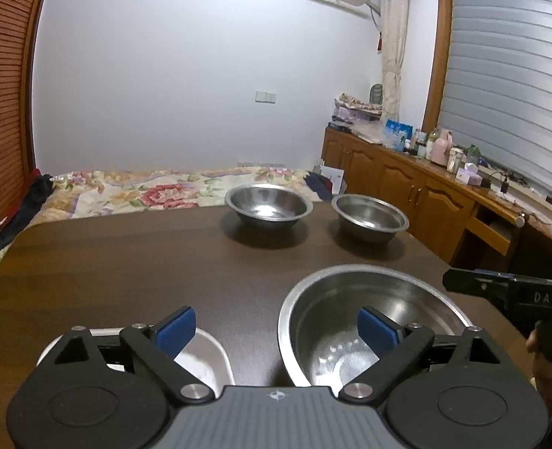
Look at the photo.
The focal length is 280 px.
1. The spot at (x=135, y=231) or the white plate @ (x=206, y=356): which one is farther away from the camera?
Of the spot at (x=135, y=231) and the white plate @ (x=206, y=356), the one with the larger depth is the spot at (x=135, y=231).
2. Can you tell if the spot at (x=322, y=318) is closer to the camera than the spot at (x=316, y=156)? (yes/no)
yes
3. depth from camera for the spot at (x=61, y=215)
Seen from the camera, the spot at (x=61, y=215) lies at a depth of 0.803 m.
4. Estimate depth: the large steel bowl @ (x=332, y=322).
The camera sees the large steel bowl @ (x=332, y=322) at a depth of 0.225 m.
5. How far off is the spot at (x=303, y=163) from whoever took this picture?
From the lens, the spot at (x=303, y=163) is about 2.364 m away.
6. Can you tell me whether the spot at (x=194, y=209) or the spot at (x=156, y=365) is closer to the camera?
Between the spot at (x=156, y=365) and the spot at (x=194, y=209), the nearer to the camera turns out to be the spot at (x=156, y=365).
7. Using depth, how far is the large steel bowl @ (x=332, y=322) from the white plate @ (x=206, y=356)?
The large steel bowl @ (x=332, y=322) and the white plate @ (x=206, y=356) are 0.111 m apart.
